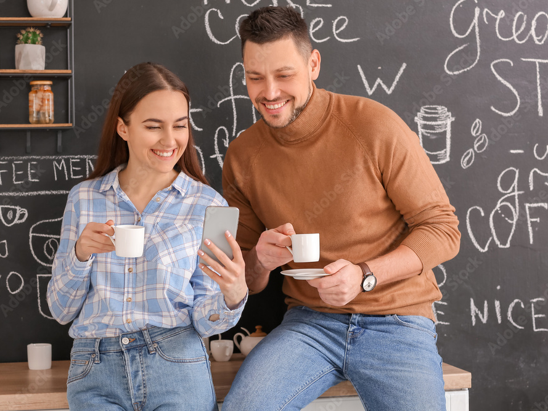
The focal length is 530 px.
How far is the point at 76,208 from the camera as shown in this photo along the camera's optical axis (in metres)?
1.70

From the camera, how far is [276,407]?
159cm

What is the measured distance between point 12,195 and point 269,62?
1.20 metres

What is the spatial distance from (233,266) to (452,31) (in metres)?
1.60

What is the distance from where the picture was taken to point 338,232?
1.87 m

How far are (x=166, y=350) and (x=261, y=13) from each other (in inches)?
44.9

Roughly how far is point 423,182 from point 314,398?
810 mm

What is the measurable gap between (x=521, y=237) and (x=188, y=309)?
1.60m

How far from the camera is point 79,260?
153cm

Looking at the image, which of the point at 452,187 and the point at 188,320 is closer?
the point at 188,320

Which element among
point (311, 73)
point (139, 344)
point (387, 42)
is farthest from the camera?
point (387, 42)

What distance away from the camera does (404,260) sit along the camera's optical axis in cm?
173

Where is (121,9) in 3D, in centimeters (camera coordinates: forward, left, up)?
(220, 63, 81)

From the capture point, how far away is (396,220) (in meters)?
1.94

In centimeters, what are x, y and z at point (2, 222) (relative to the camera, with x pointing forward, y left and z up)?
(216, 111, -7)

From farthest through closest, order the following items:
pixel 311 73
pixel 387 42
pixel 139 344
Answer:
pixel 387 42, pixel 311 73, pixel 139 344

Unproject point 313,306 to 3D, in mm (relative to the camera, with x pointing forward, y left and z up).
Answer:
(1906, -141, -362)

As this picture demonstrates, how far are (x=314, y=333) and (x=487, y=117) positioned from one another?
132cm

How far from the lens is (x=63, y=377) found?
6.34 feet

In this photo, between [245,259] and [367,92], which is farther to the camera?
[367,92]

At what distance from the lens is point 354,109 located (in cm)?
193

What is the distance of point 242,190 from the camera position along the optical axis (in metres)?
2.04
